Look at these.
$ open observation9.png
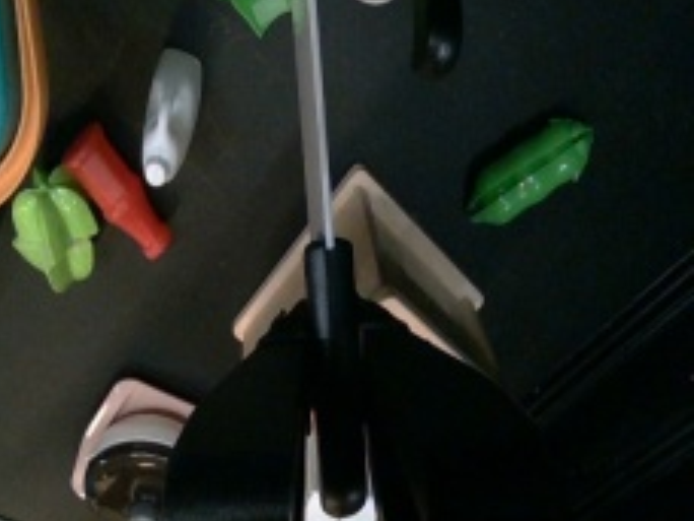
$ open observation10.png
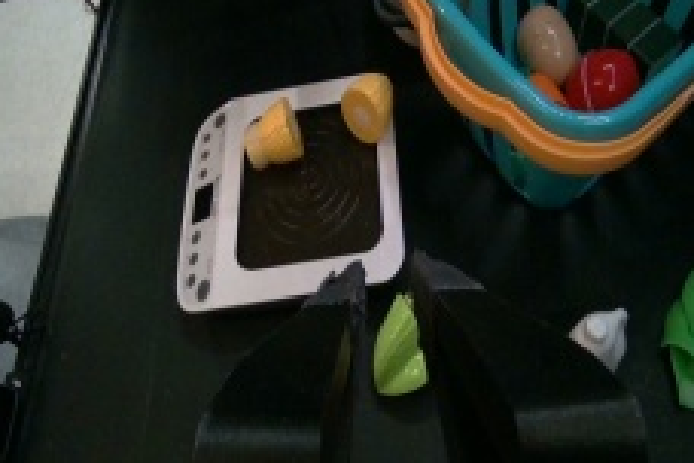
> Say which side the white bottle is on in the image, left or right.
right
